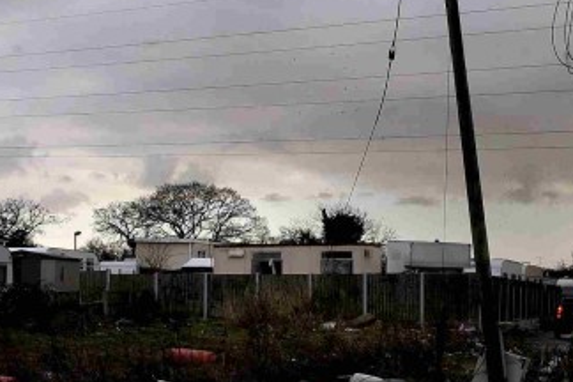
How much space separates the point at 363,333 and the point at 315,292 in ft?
57.1

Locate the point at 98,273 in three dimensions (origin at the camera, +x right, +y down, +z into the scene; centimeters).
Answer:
(-723, 317, 4283)

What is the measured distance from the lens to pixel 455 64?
14742 mm

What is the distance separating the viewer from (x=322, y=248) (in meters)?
57.6

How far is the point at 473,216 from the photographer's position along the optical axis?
48.0ft

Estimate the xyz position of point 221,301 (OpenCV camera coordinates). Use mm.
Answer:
(-2297, 3941, 40044)

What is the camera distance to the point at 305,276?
136 feet

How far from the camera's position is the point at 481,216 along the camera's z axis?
1464 cm

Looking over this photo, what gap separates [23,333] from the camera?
28.4m

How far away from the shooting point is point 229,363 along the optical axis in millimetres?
17017

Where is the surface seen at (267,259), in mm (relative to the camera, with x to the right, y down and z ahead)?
(-990, 3569, 59128)

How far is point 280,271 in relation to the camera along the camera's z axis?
59.1 metres

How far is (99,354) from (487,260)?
257 inches

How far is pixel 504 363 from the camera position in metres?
14.7

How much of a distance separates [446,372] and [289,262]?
40.1 meters

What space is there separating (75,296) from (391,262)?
18.9 m
